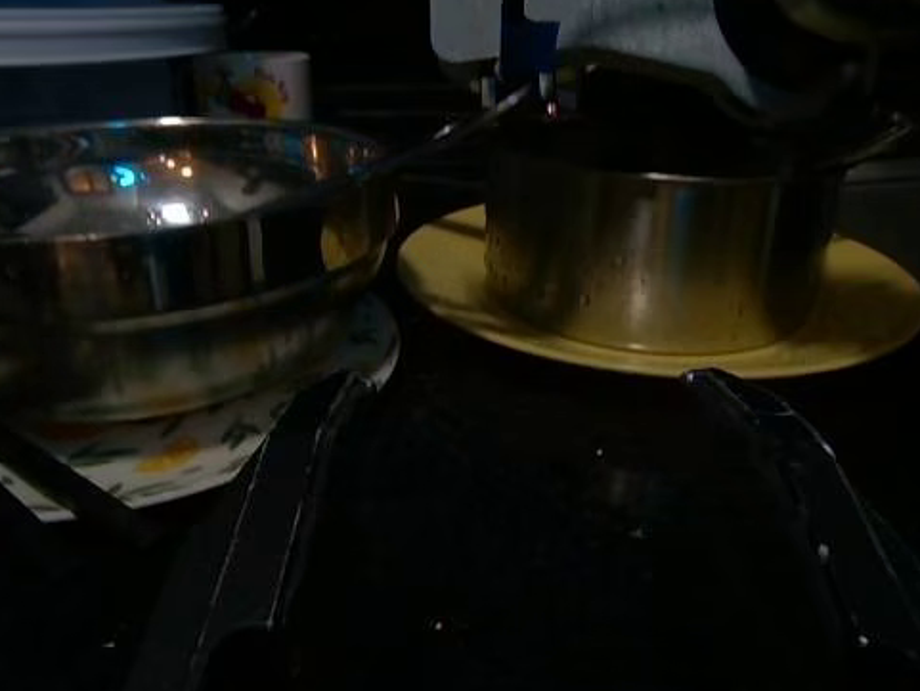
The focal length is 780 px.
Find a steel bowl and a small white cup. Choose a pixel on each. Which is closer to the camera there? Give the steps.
Steel bowl: at (614, 253), depth ~ 27.6 cm
Small white cup: at (241, 85), depth ~ 51.9 cm
Depths: 27.6 < 51.9
Closer: steel bowl
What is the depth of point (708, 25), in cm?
23.6
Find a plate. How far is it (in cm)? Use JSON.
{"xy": [152, 462], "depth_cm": 23.0}
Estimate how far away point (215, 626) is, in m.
0.065
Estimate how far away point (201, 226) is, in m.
0.200
